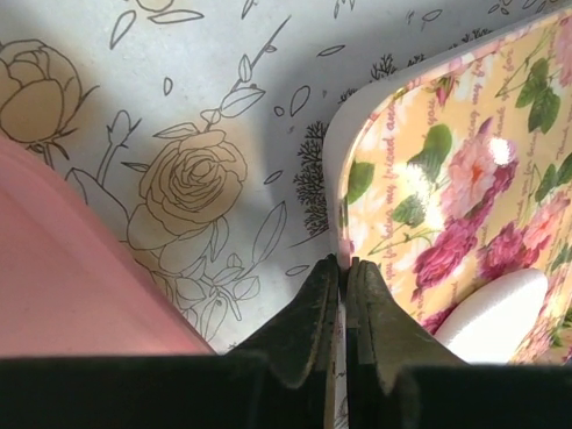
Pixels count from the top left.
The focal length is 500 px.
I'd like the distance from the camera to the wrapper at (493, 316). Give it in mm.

222

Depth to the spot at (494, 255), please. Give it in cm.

21.7

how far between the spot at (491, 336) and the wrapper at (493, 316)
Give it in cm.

1.4

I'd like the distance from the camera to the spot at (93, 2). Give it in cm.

9.6

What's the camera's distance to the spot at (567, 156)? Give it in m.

0.218

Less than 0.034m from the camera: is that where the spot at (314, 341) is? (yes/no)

No

